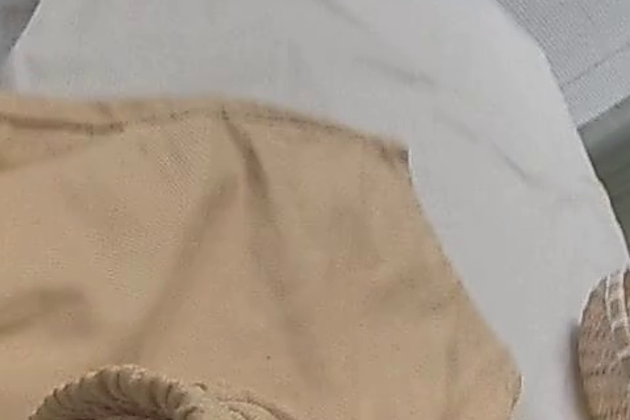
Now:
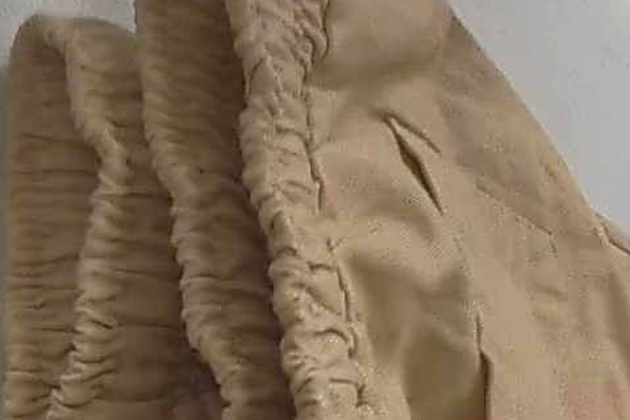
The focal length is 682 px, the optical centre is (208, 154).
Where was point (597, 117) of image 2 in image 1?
[440, 207]
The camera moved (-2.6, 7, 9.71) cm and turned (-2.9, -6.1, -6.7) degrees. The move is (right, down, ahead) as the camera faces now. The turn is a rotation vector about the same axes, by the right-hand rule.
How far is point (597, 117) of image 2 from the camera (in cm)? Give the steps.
In image 1: (440, 207)
Lens distortion: too large to triangulate
Depth ≈ 44.7 cm
